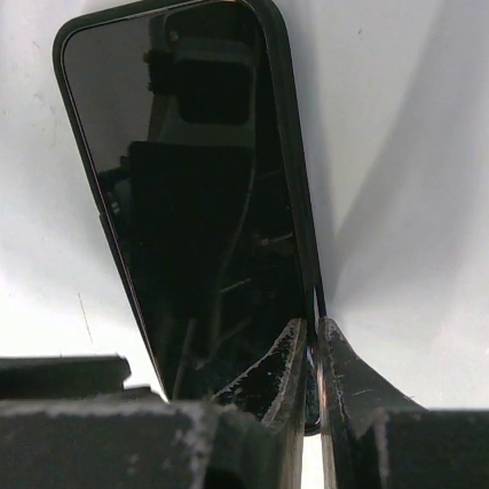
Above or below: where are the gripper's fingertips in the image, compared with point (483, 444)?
Above.
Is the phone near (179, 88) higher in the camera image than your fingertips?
Yes.
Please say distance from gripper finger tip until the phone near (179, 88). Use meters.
0.082 m.
